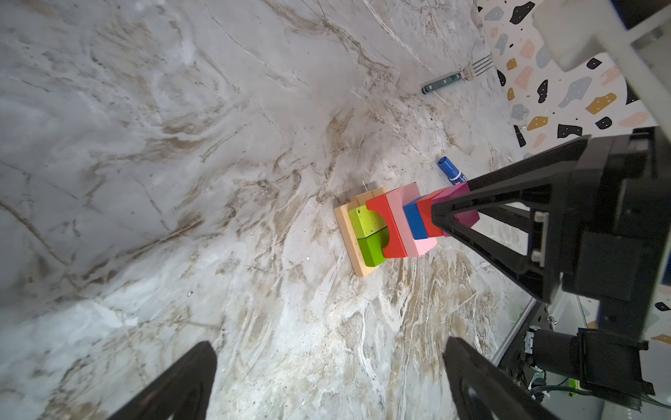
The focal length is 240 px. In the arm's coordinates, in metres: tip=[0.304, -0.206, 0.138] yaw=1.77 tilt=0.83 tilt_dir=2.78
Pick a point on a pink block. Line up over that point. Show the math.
Pink block: at (403, 218)
Where the gripper would land: (253, 313)
Gap right in the image ≈ 0.108 m
Gap up in the image ≈ 0.076 m
Image right, in the arm's axes = (cos(yaw), sin(yaw)) = (cos(1.77), sin(1.77)) = (-0.198, 0.980)
Image up, in the arm's axes = (-sin(yaw), cos(yaw)) = (-0.980, -0.198)
Move = gap right × image right + gap up × image up = 0.108 × (-0.198, 0.980) + 0.076 × (-0.980, -0.198) = (-0.096, 0.091) m
Goal = tip + move = (0.304, -0.206) + (-0.096, 0.091) = (0.208, -0.115) m
Length of the move = √((-0.096)² + 0.091²) = 0.132 m
Lined up already (within 0.02 m)? 0.132 ≥ 0.02, so no
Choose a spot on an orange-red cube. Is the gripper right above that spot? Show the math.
Orange-red cube: at (425, 214)
Where the gripper would land: (253, 313)
Gap right in the image ≈ 0.111 m
Gap up in the image ≈ 0.075 m
Image right, in the arm's axes = (cos(yaw), sin(yaw)) = (cos(1.77), sin(1.77)) = (-0.198, 0.980)
Image up, in the arm's axes = (-sin(yaw), cos(yaw)) = (-0.980, -0.198)
Move = gap right × image right + gap up × image up = 0.111 × (-0.198, 0.980) + 0.075 × (-0.980, -0.198) = (-0.095, 0.094) m
Goal = tip + move = (0.304, -0.206) + (-0.095, 0.094) = (0.209, -0.112) m
Length of the move = √((-0.095)² + 0.094²) = 0.134 m
Lined up (within 0.02 m)? 0.134 ≥ 0.02, so no
